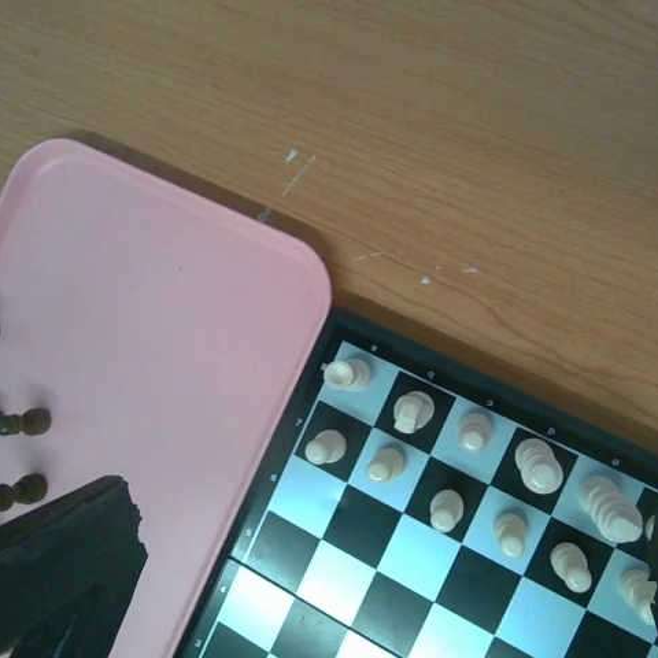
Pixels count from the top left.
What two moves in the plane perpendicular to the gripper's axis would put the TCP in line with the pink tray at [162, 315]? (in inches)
5.5 in to the left and 2.2 in down
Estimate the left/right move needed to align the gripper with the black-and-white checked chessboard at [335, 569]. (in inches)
1.3 in to the left
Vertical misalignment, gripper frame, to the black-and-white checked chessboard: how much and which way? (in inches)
6.1 in down
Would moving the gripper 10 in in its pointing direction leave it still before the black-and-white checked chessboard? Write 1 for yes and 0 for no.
0
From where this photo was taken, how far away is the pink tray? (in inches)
about 12.2 in
